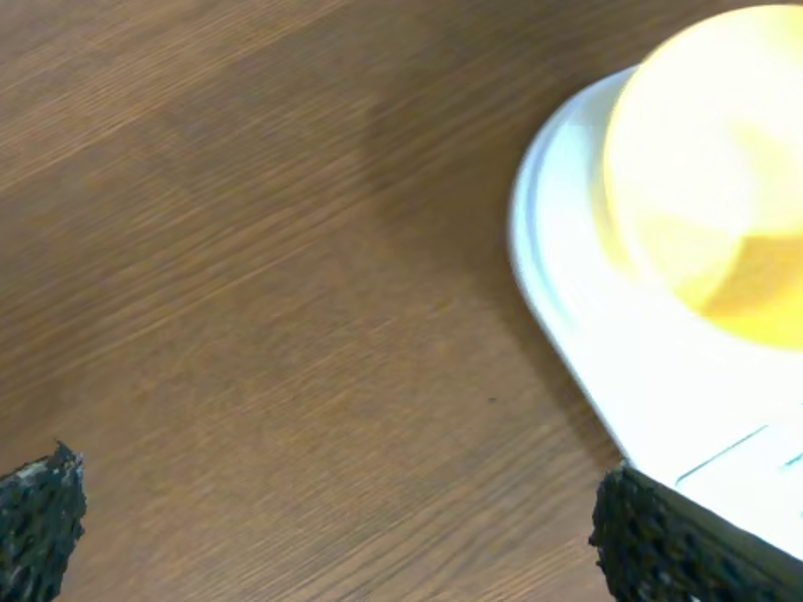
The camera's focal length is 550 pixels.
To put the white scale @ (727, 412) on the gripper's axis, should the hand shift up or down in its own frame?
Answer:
down
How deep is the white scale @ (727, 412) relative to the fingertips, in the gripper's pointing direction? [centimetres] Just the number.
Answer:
11.3
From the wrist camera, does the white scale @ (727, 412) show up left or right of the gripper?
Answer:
right
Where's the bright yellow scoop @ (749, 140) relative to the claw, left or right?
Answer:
right
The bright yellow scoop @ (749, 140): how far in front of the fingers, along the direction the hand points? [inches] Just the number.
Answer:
6.2
